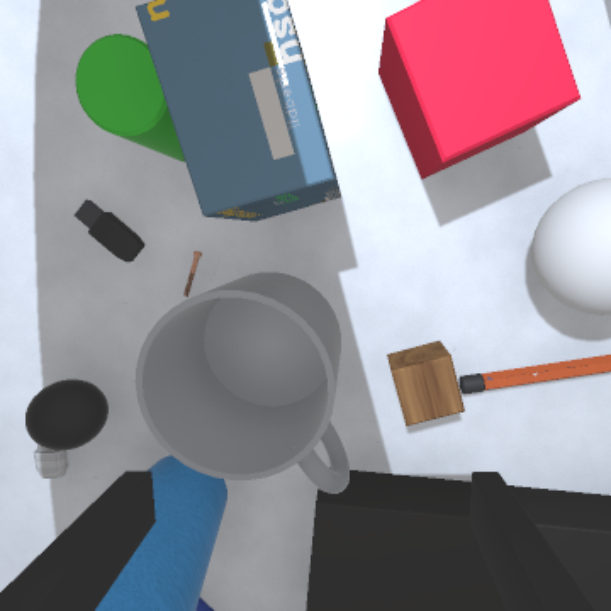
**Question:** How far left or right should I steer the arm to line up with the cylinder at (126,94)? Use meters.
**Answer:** left: 0.077

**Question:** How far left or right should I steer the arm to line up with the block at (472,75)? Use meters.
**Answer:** right: 0.060

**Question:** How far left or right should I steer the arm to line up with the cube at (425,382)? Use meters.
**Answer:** right: 0.050

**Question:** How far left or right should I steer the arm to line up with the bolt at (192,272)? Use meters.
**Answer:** left: 0.081

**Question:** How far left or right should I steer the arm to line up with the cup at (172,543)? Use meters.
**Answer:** left: 0.072

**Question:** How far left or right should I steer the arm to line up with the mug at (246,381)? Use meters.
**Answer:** left: 0.052

